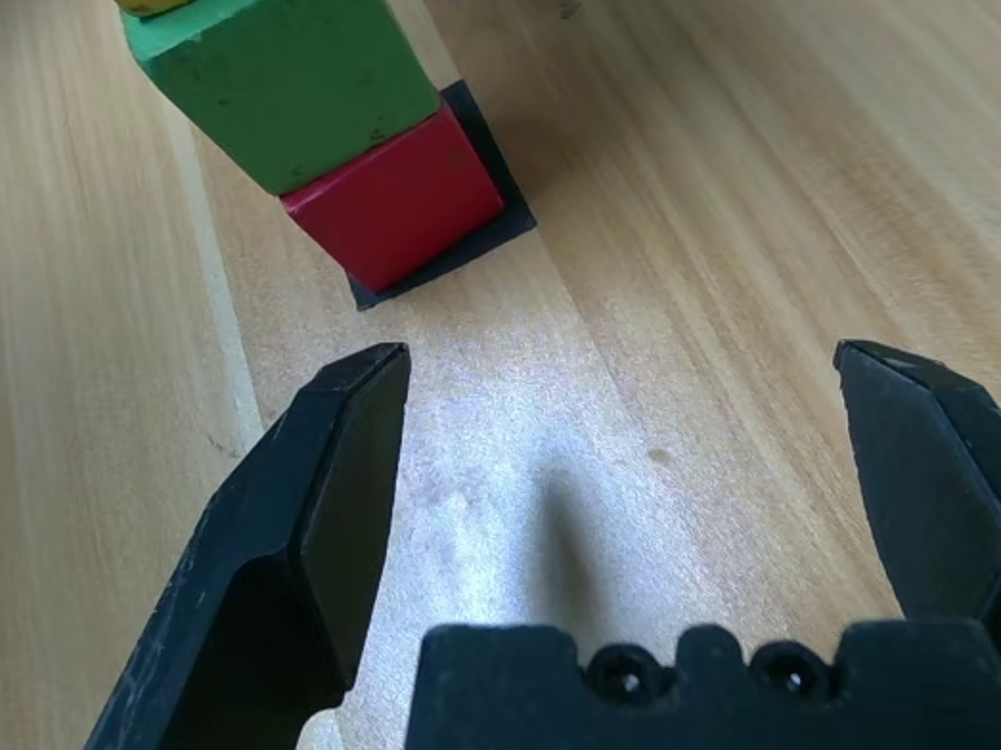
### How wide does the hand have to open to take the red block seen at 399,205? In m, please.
Probably around 0.040 m.

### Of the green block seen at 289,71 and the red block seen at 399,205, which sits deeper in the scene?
The red block, it's more distant.

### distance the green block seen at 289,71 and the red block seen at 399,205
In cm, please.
Just about 4.2 cm.

